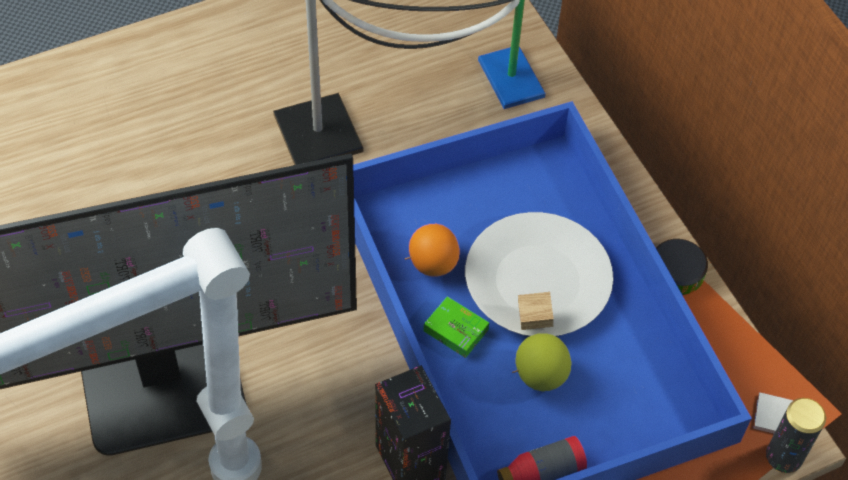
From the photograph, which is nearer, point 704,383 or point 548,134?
point 704,383

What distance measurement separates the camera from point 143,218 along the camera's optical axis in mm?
1728

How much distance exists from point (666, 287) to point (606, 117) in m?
0.380

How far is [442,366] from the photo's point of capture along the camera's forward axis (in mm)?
2110

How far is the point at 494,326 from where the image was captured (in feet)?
7.055

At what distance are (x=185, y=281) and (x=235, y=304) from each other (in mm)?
92

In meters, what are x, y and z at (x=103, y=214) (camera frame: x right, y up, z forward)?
(-0.377, 0.030, 1.701)

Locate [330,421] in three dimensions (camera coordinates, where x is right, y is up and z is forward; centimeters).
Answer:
(-13.3, -25.9, 206.1)

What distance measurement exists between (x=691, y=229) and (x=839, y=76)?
0.692 meters

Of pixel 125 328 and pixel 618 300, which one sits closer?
pixel 125 328

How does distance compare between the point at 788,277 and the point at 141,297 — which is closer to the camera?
the point at 141,297

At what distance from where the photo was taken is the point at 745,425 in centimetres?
200.9

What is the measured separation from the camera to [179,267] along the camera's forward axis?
1586 millimetres

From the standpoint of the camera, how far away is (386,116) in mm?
2373

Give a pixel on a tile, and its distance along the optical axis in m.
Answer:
(769, 412), 2.075 m

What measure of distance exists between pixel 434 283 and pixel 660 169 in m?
0.811

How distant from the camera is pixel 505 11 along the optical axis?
2.269 metres

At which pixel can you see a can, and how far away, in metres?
(795, 435), 1.939 metres

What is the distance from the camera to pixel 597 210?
2273 millimetres
